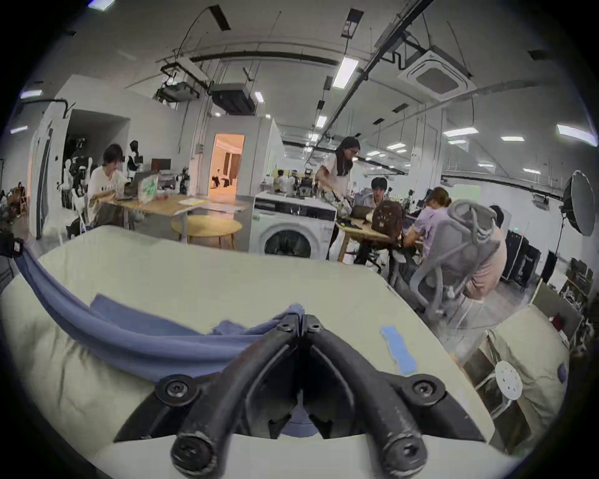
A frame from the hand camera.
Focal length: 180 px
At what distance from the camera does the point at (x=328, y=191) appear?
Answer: That's 1.491 m.
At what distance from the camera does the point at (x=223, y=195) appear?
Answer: That's 5.474 m.
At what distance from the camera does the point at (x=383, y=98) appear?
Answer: That's 4.722 m.
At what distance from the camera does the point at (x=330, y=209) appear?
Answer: That's 1.225 m.
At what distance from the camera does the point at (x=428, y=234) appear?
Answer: That's 1.032 m.
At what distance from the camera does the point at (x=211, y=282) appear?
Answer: That's 0.623 m.
